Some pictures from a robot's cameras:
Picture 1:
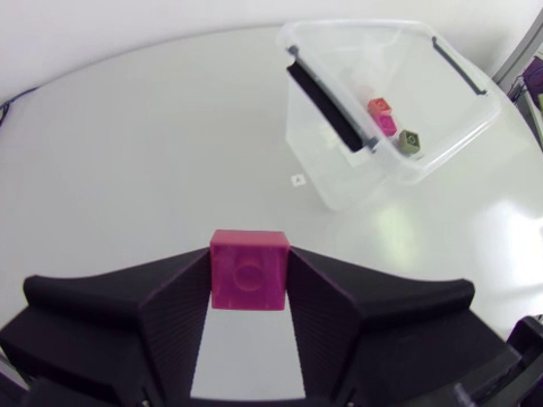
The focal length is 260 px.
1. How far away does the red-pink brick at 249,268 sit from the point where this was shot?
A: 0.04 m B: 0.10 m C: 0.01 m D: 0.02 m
B
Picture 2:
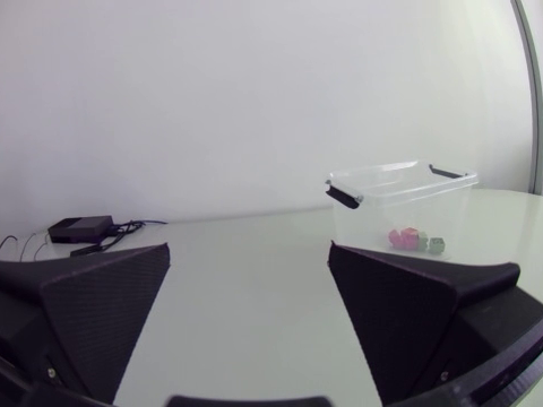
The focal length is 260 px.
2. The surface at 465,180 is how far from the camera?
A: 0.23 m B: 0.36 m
B
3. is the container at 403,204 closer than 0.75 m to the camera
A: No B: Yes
B
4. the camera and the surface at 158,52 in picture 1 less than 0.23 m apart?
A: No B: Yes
A
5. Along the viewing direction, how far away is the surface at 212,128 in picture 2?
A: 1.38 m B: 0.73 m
B
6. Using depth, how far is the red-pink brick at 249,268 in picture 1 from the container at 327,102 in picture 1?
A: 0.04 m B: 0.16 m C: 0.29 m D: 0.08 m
B
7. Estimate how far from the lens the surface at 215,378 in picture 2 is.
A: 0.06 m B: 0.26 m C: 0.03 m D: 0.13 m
B
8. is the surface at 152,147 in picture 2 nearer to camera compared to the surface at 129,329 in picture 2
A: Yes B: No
B
